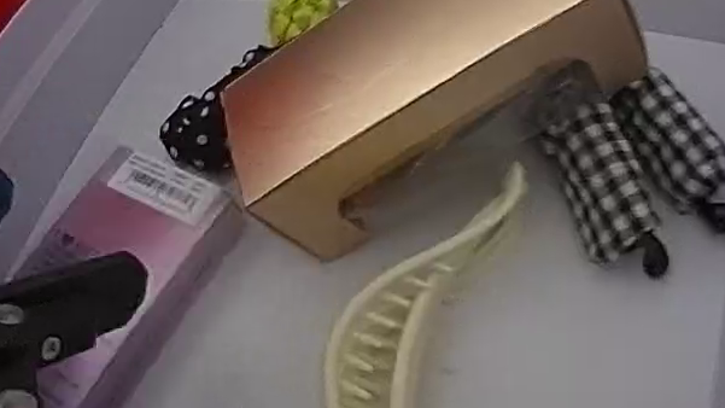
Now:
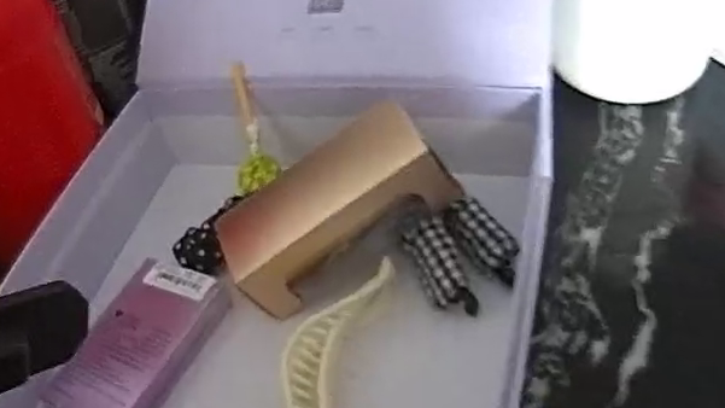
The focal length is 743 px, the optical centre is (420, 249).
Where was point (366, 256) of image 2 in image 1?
[478, 162]
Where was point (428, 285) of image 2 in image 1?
[587, 221]
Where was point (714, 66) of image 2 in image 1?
out of view
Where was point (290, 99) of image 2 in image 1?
out of view
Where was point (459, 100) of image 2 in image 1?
out of view
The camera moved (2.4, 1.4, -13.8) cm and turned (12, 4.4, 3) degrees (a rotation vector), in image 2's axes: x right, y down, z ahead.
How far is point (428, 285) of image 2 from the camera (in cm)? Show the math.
Same point in image 1: (587, 221)
Lens distortion: small
With the camera's turn undone = (587, 221) rotated by (-12, -4.4, -3) degrees = (532, 370)
Disparity in x = 532 - 428 = 104 px
Pixels from centre = 532 - 420 = 112 px
Depth = (focal length · move right - pixels from centre · move ahead) / disparity = (743 · 2.4 - 112 · (-13.8)) / 104 = (1783.2 - (-1545.6)) / 104 = 3328.8 / 104 = 32.0 cm
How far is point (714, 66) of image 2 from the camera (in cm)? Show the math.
Same point in image 1: out of view, so can't triangulate
Estimated depth ≈ 42.8 cm
